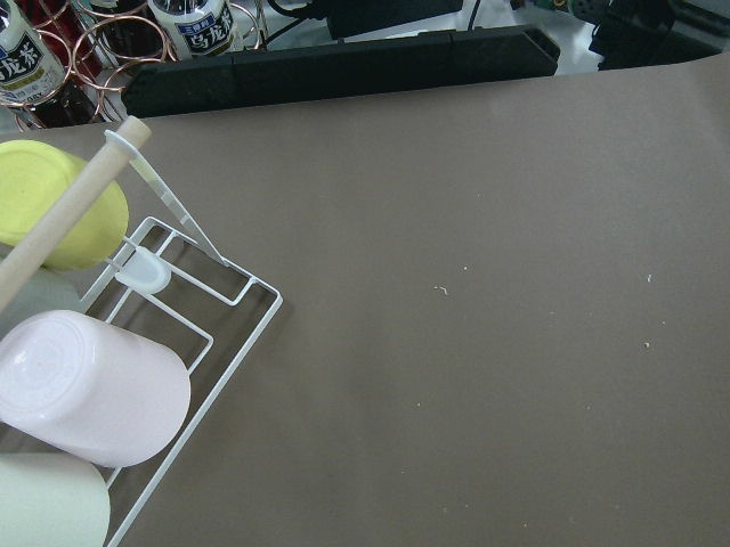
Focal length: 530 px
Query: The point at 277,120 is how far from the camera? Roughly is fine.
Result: 48 centimeters
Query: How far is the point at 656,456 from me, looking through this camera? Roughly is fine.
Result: 38 centimeters
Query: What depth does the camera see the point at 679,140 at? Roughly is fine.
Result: 47 centimeters
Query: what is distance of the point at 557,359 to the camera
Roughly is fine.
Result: 40 centimeters
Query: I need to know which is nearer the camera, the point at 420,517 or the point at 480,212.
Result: the point at 420,517
